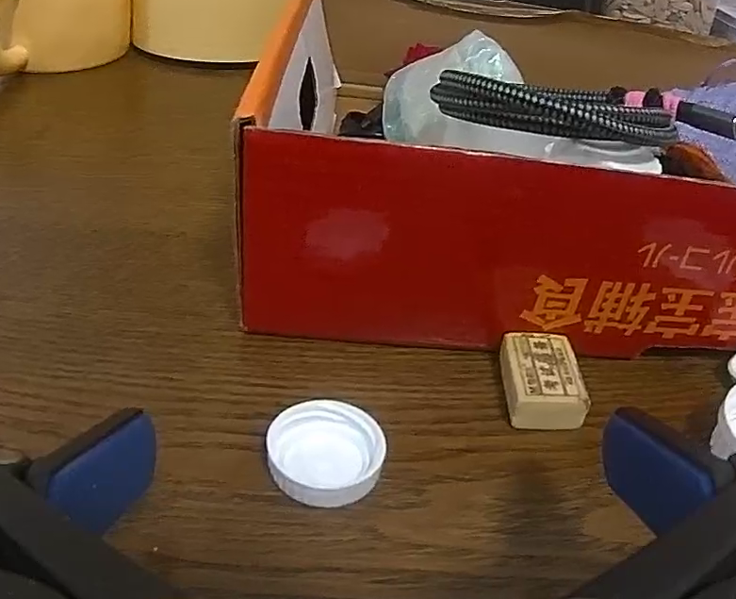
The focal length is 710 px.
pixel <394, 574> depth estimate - 16 cm
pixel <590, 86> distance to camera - 40 cm
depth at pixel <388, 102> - 31 cm
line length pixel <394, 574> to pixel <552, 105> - 15 cm
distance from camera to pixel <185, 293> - 24 cm
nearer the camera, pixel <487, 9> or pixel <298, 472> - Pixel <298, 472>
